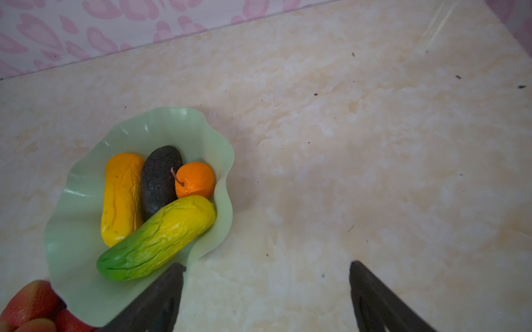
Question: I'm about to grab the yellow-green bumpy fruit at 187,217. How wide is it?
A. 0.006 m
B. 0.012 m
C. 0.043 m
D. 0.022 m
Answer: C. 0.043 m

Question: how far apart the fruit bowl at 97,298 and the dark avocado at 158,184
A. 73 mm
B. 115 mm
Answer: B. 115 mm

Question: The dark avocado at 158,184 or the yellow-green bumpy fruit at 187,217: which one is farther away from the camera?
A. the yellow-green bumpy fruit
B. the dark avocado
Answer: B. the dark avocado

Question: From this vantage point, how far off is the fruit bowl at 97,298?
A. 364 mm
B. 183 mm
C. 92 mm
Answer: B. 183 mm

